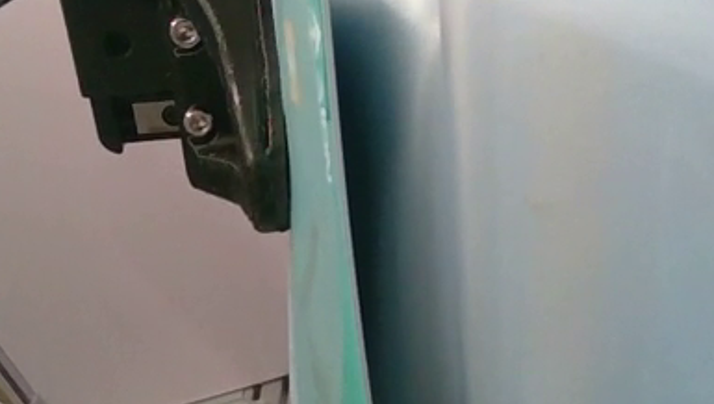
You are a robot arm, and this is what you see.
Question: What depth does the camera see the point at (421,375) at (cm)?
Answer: 10.1 centimeters

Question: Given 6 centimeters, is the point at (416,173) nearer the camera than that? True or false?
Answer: False

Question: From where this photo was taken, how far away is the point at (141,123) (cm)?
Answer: 20.4 centimeters

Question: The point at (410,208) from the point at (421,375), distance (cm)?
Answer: 2.1 centimeters

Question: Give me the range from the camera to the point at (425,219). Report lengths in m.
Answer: 0.097 meters

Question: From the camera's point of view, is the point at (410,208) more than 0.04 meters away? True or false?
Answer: True

